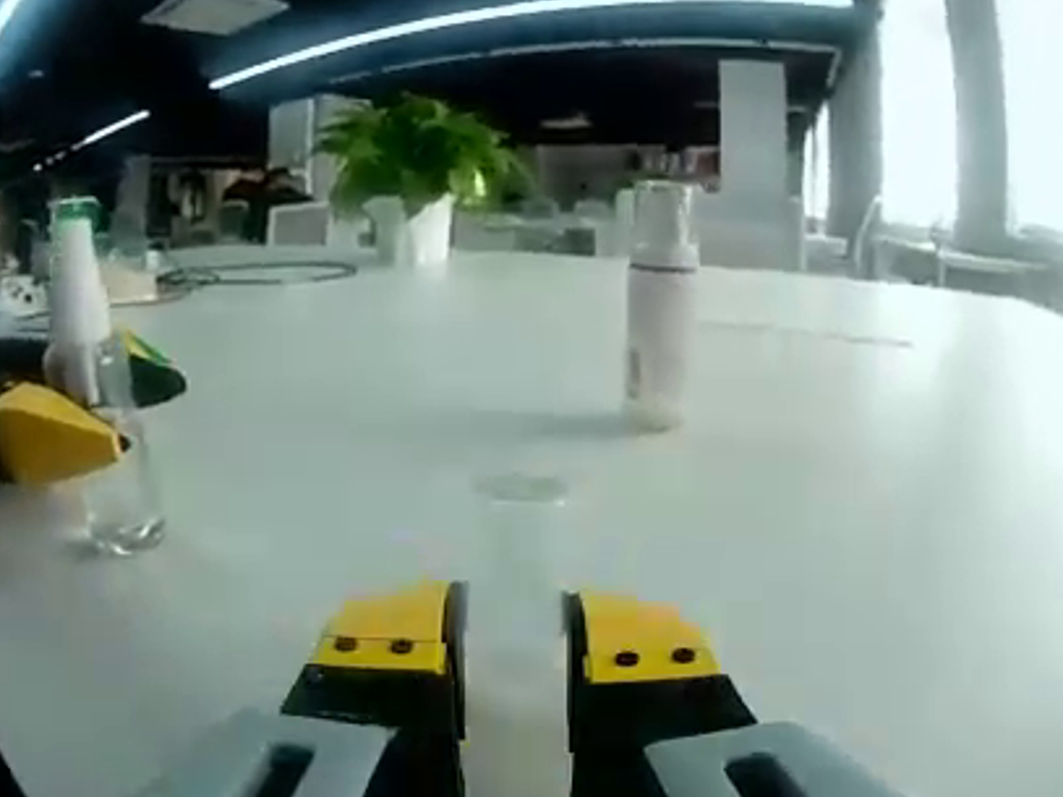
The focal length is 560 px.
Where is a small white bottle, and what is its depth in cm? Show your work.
Position in the image: (664, 241)
Endpoints: (629, 303), (694, 308)
Size in pixels = √((694 - 629)² + (308 - 303)²) = 65 px
Physical size ≈ 3.2 cm
Depth = focal length × physical size / size in pixels = 560 × 3.2 / 65 = 27.6 cm
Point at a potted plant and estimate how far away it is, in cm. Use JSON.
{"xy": [416, 158], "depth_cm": 89.0}
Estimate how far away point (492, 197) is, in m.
0.99
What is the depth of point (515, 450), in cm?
25.0
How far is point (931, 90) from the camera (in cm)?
238.6
